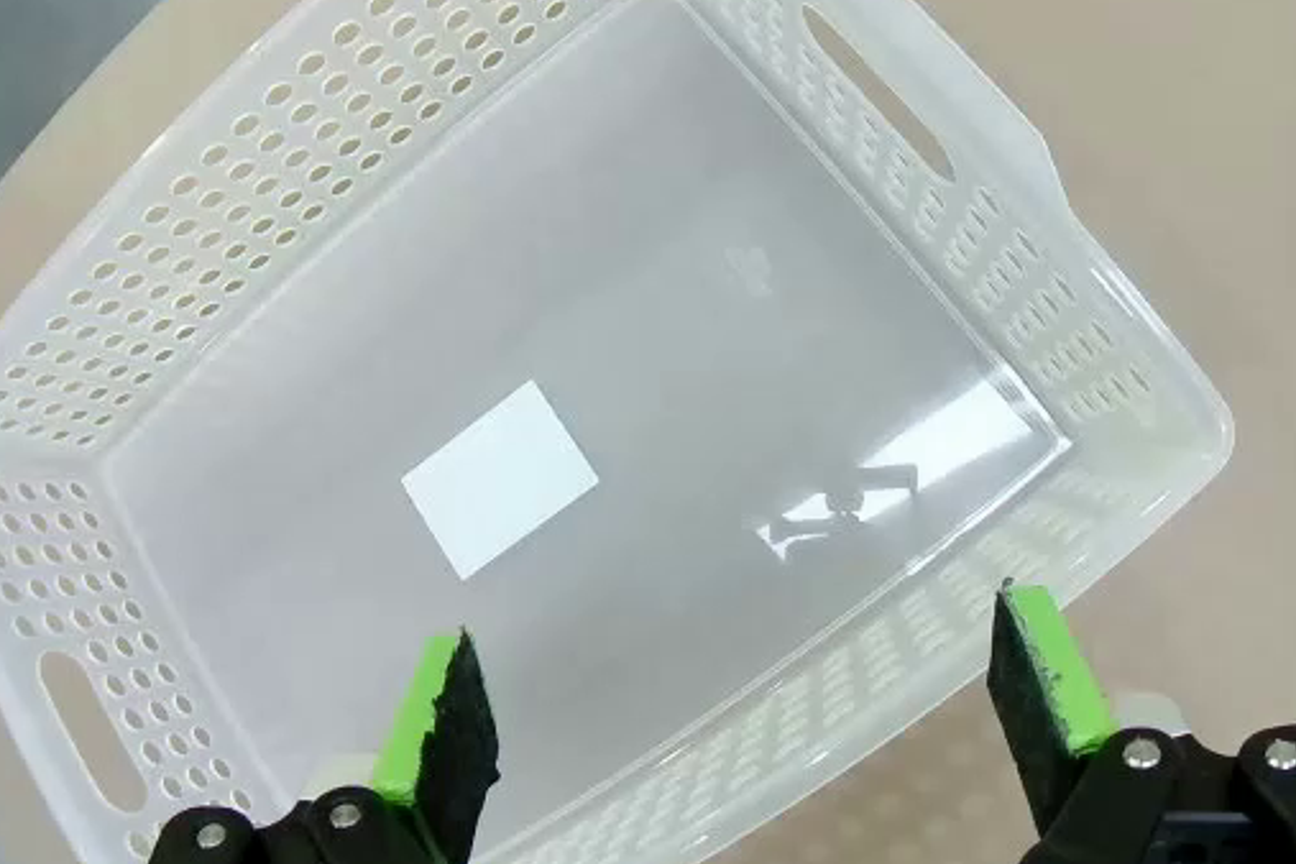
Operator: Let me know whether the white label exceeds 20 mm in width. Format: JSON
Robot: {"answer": true}
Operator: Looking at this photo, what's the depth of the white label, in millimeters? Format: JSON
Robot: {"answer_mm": 253}
